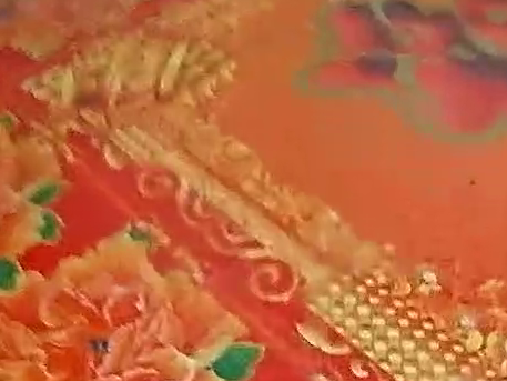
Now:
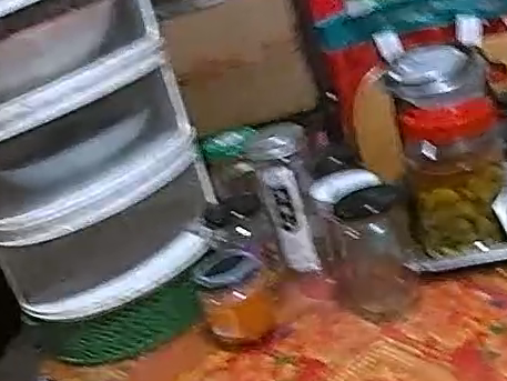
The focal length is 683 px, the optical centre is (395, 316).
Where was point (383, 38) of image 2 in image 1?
out of view
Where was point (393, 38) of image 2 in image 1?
out of view
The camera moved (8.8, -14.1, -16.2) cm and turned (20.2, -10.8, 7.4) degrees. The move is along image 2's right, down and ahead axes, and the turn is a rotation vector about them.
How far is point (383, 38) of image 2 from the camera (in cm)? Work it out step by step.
Same point in image 1: out of view, so can't triangulate
Depth by eye ~ 103.6 cm
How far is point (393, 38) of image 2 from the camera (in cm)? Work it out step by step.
Same point in image 1: out of view, so can't triangulate
Depth by eye ~ 103.8 cm
